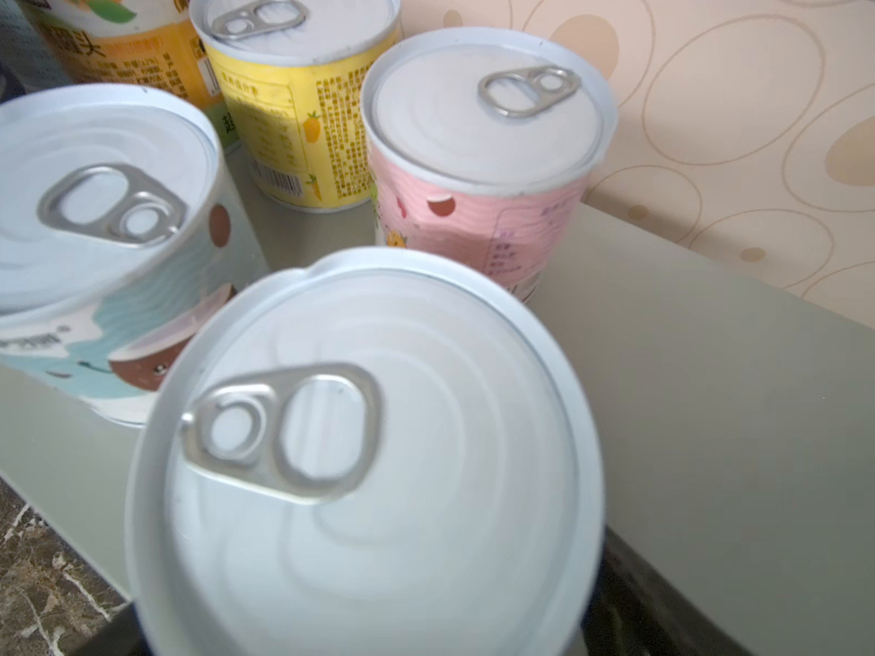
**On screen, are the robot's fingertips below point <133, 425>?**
yes

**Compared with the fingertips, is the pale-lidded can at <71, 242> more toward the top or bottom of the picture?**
top

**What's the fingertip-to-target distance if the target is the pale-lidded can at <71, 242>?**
9.8 cm

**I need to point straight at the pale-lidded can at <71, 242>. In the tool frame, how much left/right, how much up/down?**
7.0 cm to the left; 6.7 cm up

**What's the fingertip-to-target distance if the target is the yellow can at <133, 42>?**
18.5 cm

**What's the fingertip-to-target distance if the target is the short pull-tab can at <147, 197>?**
9.9 cm

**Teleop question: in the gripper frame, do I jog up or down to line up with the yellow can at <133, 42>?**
up

